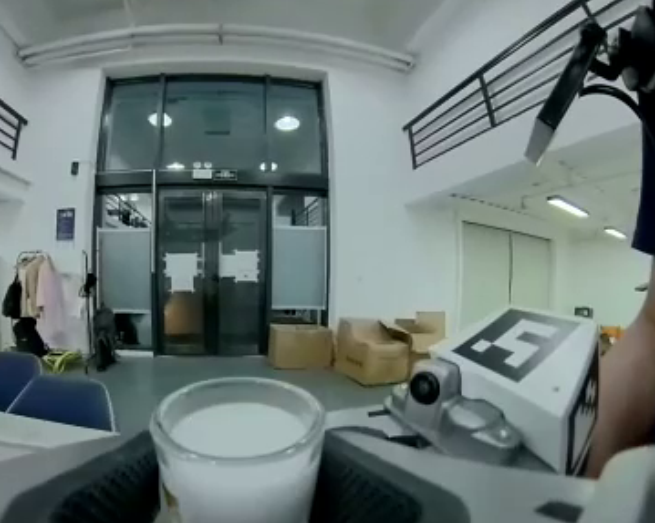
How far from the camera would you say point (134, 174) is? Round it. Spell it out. Three hundred twenty-six centimetres
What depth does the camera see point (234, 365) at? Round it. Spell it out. Three hundred thirty-three centimetres
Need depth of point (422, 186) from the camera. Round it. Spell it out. Four hundred twenty-nine centimetres
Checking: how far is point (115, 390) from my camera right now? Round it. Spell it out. Two hundred centimetres
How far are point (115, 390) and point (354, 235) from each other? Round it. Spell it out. Three hundred seventy centimetres
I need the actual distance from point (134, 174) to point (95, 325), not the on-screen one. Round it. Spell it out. Two hundred twenty-five centimetres
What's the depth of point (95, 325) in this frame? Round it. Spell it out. Two hundred fifty-six centimetres
